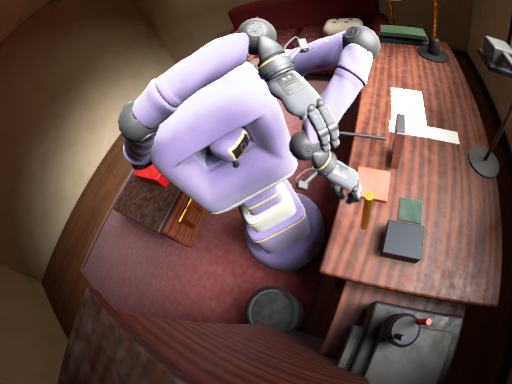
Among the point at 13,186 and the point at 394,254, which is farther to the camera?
the point at 13,186

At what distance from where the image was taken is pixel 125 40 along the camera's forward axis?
3316mm

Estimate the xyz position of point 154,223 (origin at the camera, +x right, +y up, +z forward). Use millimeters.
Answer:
(-725, -225, 1522)

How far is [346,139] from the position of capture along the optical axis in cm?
191.2

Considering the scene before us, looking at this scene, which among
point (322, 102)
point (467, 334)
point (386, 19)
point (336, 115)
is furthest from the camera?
point (386, 19)

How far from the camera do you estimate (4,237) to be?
201.7 cm

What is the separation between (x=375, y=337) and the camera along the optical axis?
55.7 cm

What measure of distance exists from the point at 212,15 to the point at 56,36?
280.1 cm

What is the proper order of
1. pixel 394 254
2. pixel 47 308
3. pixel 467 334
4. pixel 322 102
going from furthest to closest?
pixel 47 308 > pixel 467 334 > pixel 394 254 > pixel 322 102

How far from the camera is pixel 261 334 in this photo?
2.573 feet

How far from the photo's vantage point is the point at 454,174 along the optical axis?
71.3 cm

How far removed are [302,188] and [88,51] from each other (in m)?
4.549

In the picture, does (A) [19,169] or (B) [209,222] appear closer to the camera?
(B) [209,222]

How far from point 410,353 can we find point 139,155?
981 mm

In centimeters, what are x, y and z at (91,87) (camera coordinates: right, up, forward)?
(-293.1, 186.2, 306.1)

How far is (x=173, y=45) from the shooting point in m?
4.071

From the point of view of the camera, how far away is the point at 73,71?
2.659 meters

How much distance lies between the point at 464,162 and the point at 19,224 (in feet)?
16.575

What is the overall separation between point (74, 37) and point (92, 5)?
2.475ft

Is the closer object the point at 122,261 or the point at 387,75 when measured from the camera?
the point at 387,75

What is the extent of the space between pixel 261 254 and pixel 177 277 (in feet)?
2.752

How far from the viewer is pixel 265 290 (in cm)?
119.7

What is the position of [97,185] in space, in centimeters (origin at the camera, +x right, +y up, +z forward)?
(-262.6, 10.8, 318.2)
